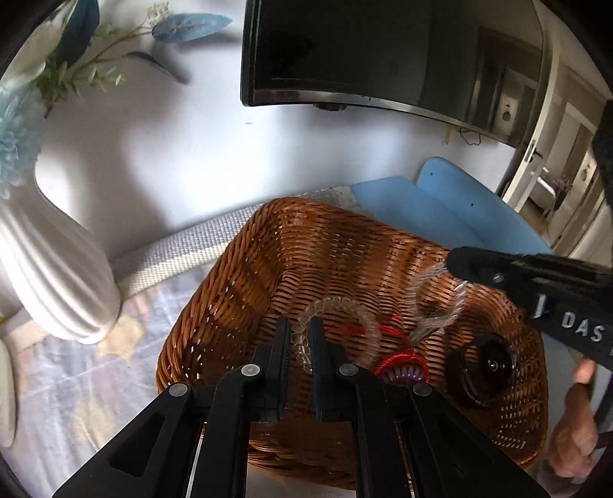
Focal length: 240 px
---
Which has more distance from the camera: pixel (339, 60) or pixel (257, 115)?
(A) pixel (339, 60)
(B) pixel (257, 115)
B
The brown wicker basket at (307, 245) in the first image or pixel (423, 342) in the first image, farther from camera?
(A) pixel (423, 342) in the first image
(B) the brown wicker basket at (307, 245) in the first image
B
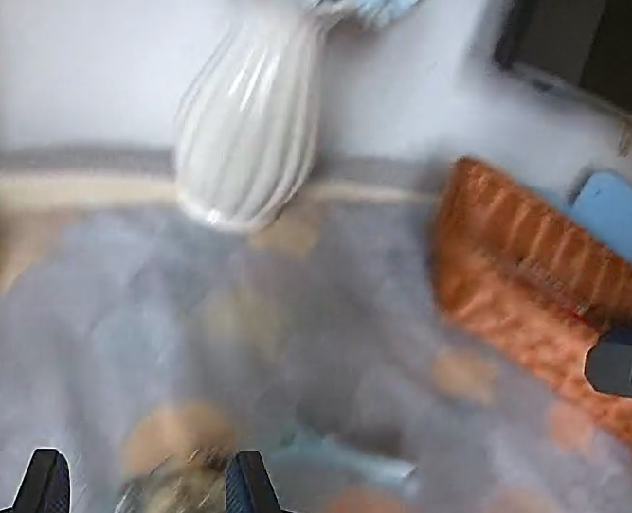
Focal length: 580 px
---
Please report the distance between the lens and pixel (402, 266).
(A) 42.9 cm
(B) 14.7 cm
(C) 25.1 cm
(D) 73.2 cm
A
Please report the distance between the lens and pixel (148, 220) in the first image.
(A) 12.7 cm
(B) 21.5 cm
B
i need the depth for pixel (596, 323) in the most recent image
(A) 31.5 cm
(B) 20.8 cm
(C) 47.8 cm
C
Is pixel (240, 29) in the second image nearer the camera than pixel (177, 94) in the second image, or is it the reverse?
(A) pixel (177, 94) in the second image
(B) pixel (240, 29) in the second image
B
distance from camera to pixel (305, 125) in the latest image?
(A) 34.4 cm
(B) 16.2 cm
A
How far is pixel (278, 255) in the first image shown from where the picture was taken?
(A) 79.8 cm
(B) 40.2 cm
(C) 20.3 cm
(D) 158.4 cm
C
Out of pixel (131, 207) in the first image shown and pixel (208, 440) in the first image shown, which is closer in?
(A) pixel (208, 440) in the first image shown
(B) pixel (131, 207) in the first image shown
A
